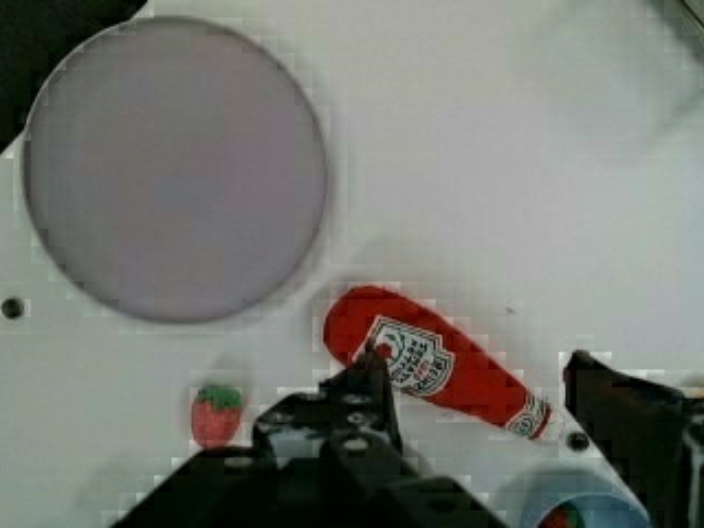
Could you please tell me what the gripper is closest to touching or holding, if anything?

Possibly the red bottle

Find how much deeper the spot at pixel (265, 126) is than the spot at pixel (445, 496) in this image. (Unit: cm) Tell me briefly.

Around 43.2 centimetres deeper.

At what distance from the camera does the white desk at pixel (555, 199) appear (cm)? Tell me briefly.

About 55.7 centimetres from the camera.

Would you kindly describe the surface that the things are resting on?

The things are resting on a smooth white surface.

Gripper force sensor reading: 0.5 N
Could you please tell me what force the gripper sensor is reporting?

The gripper force sensor is reporting 0.5 N.

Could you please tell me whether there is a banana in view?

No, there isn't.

